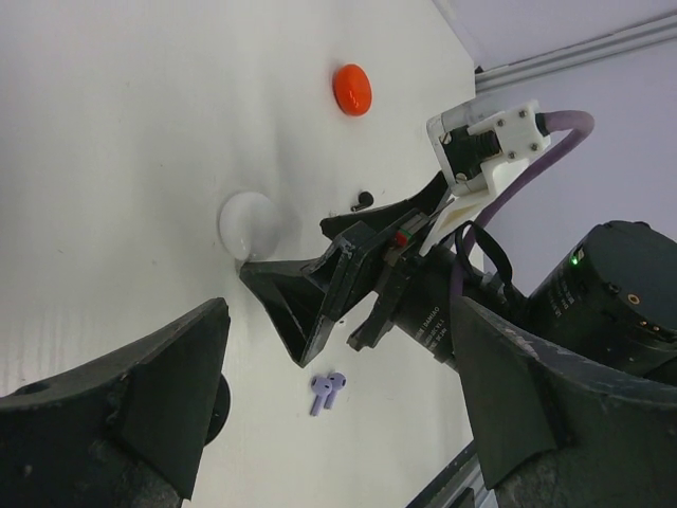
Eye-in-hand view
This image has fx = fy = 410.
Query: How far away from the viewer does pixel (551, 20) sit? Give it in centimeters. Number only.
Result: 68.8
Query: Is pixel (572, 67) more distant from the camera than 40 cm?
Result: yes
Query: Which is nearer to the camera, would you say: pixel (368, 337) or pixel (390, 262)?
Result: pixel (390, 262)
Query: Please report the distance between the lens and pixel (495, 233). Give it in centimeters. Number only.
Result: 83.9
